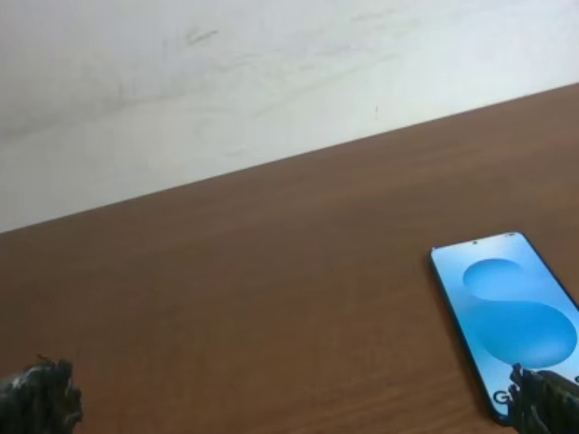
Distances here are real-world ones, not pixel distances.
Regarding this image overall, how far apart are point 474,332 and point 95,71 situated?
1.637 feet

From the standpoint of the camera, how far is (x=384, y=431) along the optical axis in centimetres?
27.1

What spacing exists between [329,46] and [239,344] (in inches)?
14.74

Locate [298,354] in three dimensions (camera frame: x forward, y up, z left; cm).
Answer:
(33.8, -9.7, -0.7)

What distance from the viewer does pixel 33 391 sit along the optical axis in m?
0.08

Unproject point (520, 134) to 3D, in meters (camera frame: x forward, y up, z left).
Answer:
(0.533, 0.094, -0.261)

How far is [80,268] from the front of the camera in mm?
524

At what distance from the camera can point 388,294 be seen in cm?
36.8

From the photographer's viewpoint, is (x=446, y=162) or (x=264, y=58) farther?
(x=264, y=58)

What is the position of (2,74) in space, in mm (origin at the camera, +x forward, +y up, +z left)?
(563, 164, 332)

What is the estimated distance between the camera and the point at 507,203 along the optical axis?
0.43 m

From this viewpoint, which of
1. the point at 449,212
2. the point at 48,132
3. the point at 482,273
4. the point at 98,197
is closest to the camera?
the point at 482,273

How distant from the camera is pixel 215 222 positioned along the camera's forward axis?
0.54 metres

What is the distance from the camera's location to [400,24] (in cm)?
56.4

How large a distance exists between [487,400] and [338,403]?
0.288ft

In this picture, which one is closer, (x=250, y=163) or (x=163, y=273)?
(x=163, y=273)

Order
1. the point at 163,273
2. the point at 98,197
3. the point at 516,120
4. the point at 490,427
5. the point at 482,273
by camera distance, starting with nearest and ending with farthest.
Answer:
the point at 490,427 → the point at 482,273 → the point at 163,273 → the point at 516,120 → the point at 98,197

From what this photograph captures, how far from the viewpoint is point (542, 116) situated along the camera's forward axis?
55.5 cm

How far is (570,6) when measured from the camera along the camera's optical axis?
566mm

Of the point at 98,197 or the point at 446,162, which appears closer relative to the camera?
the point at 446,162

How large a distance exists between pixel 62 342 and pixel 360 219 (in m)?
0.29

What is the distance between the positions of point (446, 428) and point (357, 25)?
455 mm

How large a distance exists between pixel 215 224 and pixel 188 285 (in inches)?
4.00
